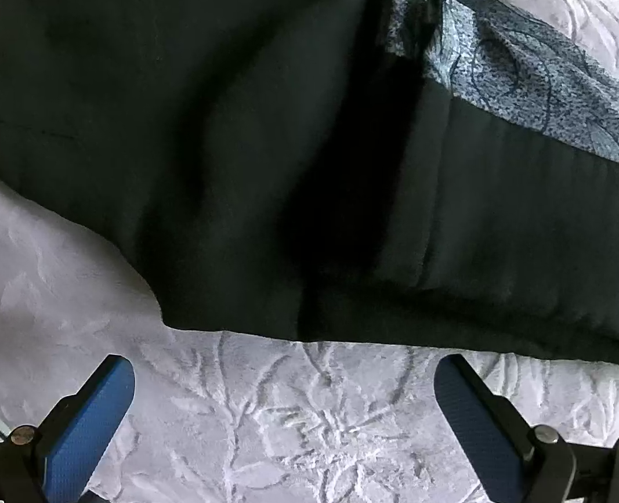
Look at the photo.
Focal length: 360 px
Q1. distance from camera to point (543, 297)? Tell me briefly.
A1. Estimated at 4.9 inches.

Q2. What distance separates point (138, 287) from the camera? Tell me briefly.
A2. About 5.6 inches.

Q3. Give me the range from the camera to point (475, 159). Tell me briefly.
A3. Depth: 5.1 inches.

Q4. Say how far point (475, 159) is from point (134, 224). Tell me briefly.
A4. Somewhere around 5.5 inches.

Q5. How far is point (543, 297) located from point (138, 287)? Tell me briefly.
A5. I get 6.9 inches.

Q6. Tell me the distance from the camera to point (134, 224). Tell me briefly.
A6. The depth is 5.0 inches.

Q7. Would you say point (491, 17) lies more than 9 inches from where the camera is? Write 1 for yes and 0 for no.
A7. 0

